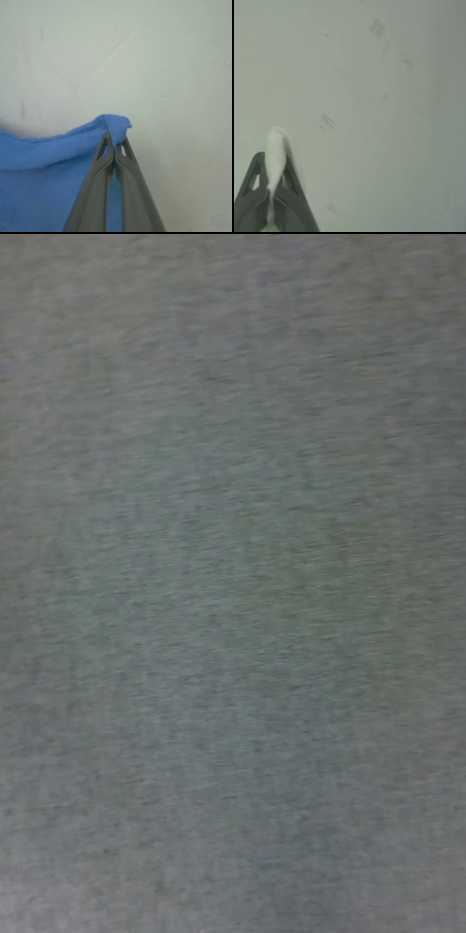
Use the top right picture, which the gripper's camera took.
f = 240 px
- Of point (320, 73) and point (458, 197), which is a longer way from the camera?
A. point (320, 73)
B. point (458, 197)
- B.
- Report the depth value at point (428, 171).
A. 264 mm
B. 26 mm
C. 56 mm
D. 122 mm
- A.
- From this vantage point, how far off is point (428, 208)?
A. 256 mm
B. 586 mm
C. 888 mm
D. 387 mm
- A.
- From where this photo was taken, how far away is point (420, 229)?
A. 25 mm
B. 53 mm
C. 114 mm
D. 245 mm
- D.
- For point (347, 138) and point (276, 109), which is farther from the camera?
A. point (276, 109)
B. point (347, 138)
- B.
